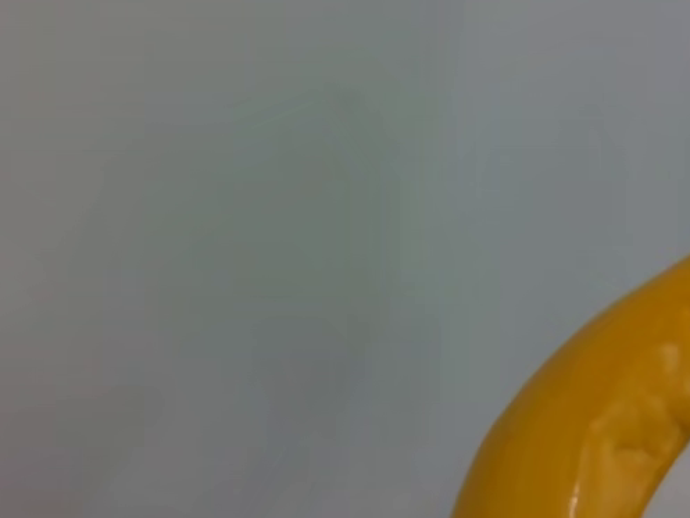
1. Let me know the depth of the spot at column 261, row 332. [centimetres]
36.0 centimetres, roughly.
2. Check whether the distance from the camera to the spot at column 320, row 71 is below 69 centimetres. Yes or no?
yes
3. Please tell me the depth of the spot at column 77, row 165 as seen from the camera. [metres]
It's about 0.259 metres away.
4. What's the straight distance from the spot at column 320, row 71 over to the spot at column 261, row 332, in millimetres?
The distance is about 115 millimetres.
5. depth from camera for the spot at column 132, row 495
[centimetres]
Roughly 35.3 centimetres from the viewpoint.
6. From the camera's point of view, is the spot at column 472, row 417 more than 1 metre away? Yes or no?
no
